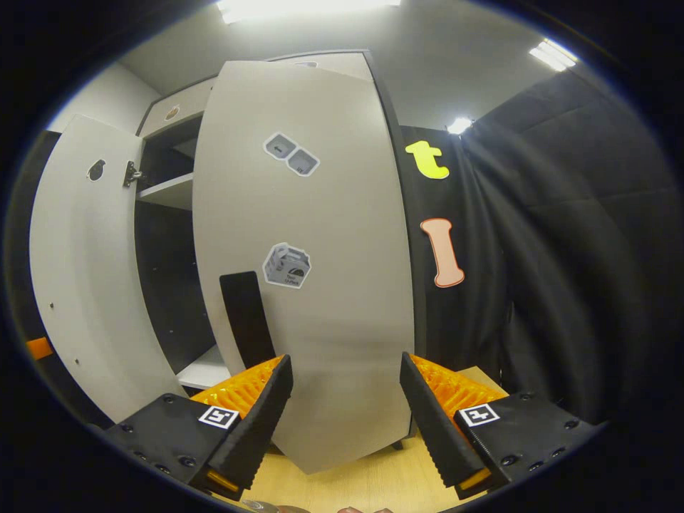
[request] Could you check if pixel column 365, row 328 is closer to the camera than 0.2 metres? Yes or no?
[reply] No.
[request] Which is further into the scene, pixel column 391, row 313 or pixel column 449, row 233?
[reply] Pixel column 449, row 233.
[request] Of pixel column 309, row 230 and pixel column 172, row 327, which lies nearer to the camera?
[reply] Pixel column 309, row 230.
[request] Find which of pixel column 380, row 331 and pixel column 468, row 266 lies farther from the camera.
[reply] Pixel column 468, row 266.
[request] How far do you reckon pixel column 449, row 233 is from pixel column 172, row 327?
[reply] 1.06 metres.
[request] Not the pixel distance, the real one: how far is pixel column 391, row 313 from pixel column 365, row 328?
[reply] 0.04 metres.
